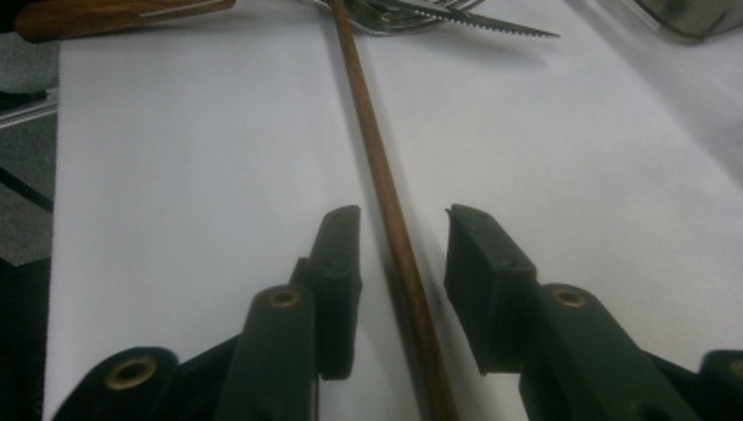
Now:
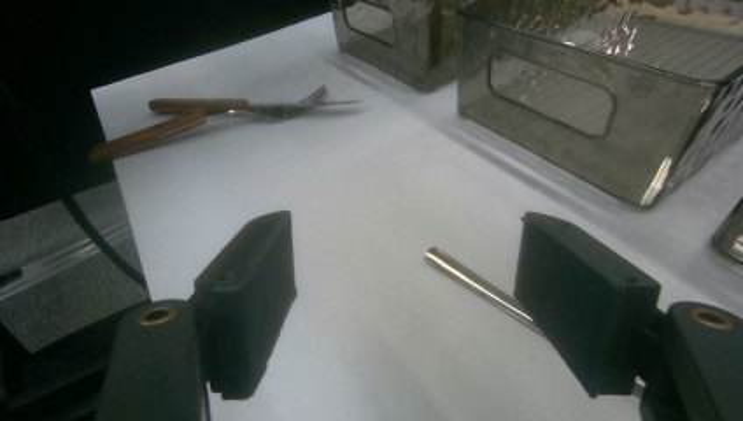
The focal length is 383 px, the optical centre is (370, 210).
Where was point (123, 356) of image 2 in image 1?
on the gripper
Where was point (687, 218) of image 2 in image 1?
out of view
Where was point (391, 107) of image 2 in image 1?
[606, 63]
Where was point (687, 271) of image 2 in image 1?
out of view
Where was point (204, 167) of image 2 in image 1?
[214, 109]
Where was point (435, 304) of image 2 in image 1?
out of view
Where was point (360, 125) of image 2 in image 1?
[537, 91]
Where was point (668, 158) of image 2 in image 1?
out of view
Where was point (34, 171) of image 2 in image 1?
out of view
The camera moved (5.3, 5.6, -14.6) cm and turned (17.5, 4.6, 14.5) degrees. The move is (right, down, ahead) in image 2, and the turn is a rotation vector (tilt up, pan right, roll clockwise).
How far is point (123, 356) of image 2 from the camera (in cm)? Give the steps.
Same point in image 1: it moves with the camera, so can't triangulate
Depth ≈ 5.5 cm
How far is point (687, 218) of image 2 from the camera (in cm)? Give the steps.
Same point in image 1: out of view, so can't triangulate
Depth ≈ 20.4 cm
